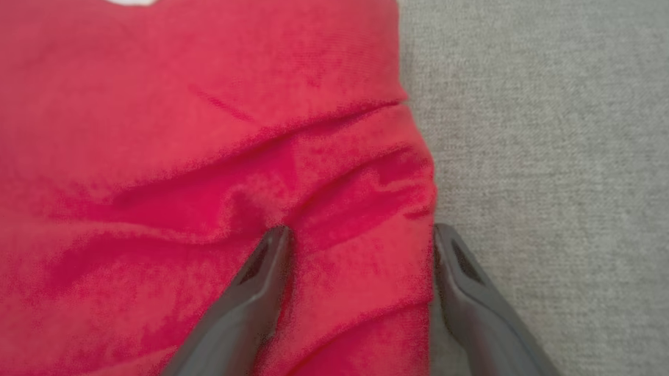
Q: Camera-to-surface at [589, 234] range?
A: Approx. 85 mm.
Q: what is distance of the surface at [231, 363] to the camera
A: Approx. 69 mm.
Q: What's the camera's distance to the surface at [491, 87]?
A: Approx. 119 mm.
